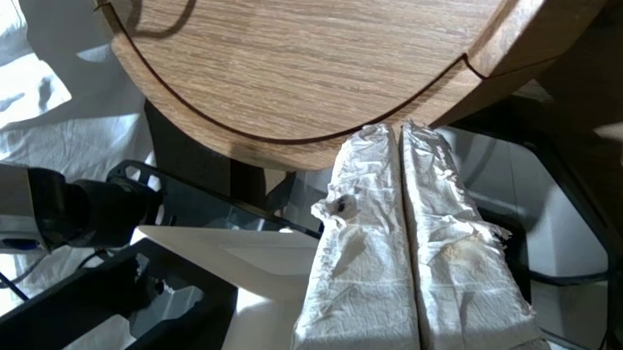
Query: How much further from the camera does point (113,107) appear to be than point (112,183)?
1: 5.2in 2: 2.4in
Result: 1
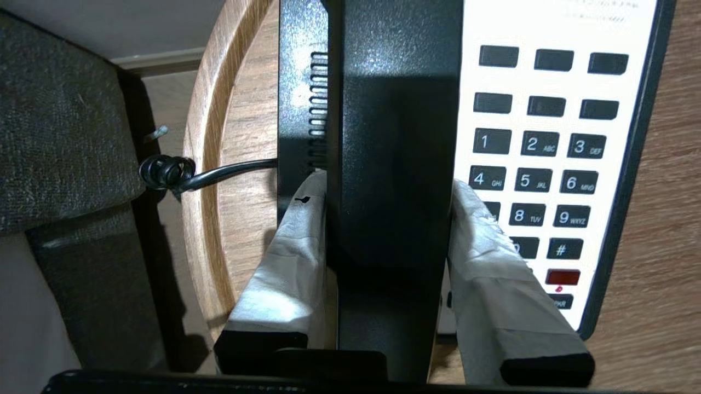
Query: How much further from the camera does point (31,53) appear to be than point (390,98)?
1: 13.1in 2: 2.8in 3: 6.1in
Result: 1
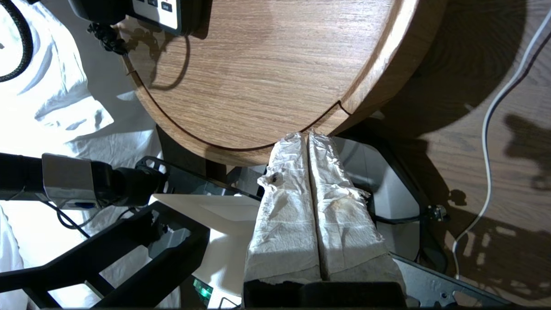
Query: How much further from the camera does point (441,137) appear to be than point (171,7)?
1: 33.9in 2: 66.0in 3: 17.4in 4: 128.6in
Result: 3
